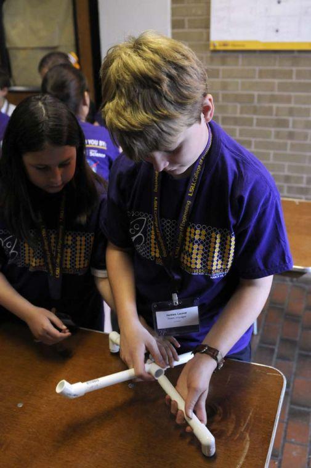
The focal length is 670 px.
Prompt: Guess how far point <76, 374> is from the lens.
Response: 1405 mm

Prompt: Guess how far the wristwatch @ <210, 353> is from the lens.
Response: 1339 mm

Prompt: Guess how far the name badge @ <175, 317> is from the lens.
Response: 1421 mm

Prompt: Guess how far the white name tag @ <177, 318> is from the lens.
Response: 1422 mm

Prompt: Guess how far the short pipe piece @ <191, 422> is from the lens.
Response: 1250 mm

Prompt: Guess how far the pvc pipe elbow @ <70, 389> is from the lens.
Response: 1251 mm

